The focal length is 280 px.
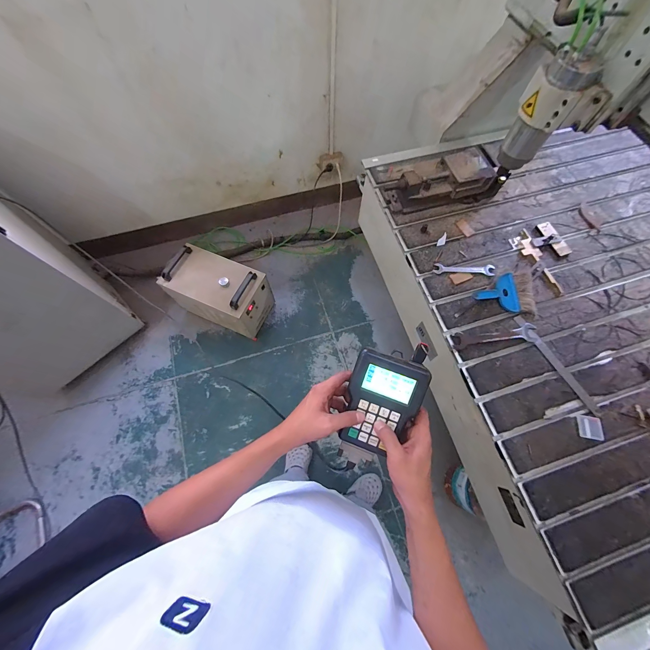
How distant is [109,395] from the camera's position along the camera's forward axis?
1.523m

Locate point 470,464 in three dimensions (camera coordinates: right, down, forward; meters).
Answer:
(0.464, 0.445, 0.888)

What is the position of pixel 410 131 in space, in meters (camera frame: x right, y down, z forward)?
(0.375, -0.850, 1.227)

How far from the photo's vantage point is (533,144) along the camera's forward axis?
0.757 m

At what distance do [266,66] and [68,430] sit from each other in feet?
6.476

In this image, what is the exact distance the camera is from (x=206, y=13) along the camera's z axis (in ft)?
3.421

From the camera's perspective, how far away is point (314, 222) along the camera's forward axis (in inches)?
71.18

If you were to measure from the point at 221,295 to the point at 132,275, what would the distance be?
2.434ft

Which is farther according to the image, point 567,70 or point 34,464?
point 34,464

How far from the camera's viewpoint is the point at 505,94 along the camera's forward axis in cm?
102.9

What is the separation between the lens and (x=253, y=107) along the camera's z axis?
132.2 centimetres

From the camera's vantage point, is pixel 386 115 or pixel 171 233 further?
pixel 171 233

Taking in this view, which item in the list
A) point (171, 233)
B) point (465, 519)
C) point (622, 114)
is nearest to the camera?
point (622, 114)

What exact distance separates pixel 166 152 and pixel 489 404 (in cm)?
187.4

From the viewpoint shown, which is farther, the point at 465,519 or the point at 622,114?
the point at 465,519

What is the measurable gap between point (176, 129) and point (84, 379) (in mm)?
1388

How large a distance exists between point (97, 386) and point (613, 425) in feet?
7.033

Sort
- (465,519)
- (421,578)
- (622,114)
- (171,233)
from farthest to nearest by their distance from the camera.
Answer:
(171,233) > (465,519) > (622,114) > (421,578)

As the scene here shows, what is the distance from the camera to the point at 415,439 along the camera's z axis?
396 millimetres

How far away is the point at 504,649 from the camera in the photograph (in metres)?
1.142

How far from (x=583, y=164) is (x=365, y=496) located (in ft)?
5.336

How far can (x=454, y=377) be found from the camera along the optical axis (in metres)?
0.867

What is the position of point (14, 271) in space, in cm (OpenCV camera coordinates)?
(-116.0, -19.9, 104.0)
